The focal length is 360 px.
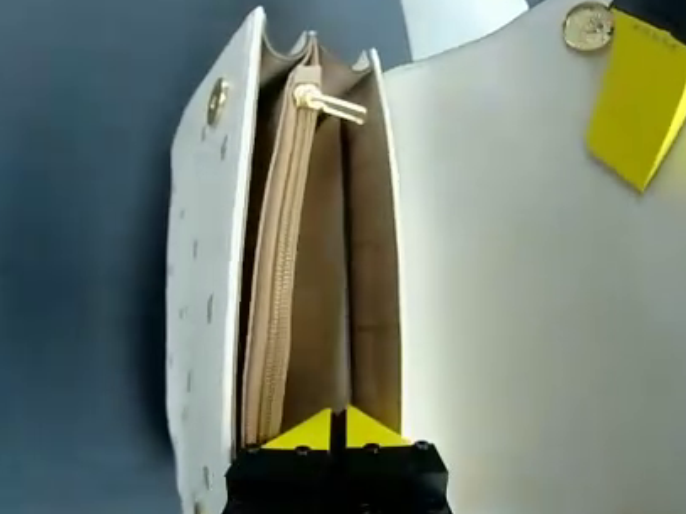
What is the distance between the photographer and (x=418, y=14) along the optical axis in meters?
0.416

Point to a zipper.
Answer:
[282, 278]

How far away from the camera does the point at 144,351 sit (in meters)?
0.177

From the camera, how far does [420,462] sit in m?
0.069

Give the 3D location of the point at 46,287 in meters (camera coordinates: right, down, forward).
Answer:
(-0.158, 0.014, 0.142)

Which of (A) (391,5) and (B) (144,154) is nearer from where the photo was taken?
(B) (144,154)

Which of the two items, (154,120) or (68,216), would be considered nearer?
(68,216)

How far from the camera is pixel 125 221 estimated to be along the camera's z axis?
0.179 meters

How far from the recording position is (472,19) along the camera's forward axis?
35.7 cm

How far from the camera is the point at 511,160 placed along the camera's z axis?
104 millimetres

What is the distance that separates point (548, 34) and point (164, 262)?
21.6cm

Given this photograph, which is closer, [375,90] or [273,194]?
[273,194]

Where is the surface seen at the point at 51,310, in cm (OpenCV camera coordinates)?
(-15.5, 2.6, 14.2)

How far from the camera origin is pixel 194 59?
0.216 m

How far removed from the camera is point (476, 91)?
0.365ft

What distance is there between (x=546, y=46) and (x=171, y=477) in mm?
279

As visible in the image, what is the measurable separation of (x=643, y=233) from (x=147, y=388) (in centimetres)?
23.5

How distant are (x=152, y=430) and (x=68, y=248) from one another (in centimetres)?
11.5
